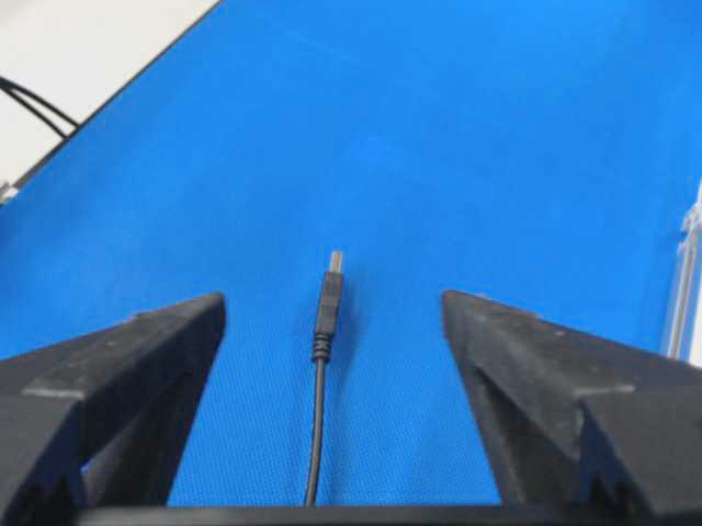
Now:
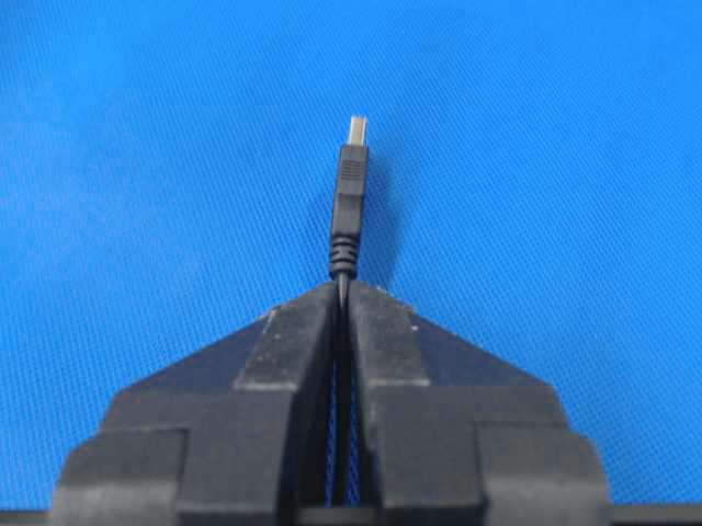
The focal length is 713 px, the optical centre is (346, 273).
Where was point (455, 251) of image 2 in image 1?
[404, 362]
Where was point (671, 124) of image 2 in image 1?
[561, 294]
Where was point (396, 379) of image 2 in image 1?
on the gripper
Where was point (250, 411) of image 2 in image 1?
on the gripper
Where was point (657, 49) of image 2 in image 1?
[559, 241]
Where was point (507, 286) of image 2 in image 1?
[436, 391]
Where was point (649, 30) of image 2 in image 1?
[556, 226]
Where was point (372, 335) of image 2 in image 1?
on the gripper
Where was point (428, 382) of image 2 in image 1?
on the gripper
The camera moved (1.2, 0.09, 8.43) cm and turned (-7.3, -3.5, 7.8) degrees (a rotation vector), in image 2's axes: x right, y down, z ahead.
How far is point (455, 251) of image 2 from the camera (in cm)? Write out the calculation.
In image 1: (404, 362)
Lens distortion: small
Corrected for the turn = (404, 362) rotated by (7.3, 3.5, -7.8) degrees = (453, 260)
Shift in y = 260 - 251 = 9 px, too small to triangulate
Depth by eye ≈ 17.8 cm
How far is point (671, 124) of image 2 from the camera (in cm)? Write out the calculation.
In image 1: (561, 294)
Lens distortion: small
Corrected for the turn = (561, 294) rotated by (7.3, 3.5, -7.8) degrees = (606, 169)
Shift in x = 606 - 671 = -65 px
Pixels from centre = 606 - 346 = 260 px
Depth = (focal length × move right - pixels from centre × move ahead) / shift = (713 × 1.2 - 260 × 8.43) / (-65) = (855.6 - 2191.8) / (-65) = -1336.2 / (-65) = 20.6 cm
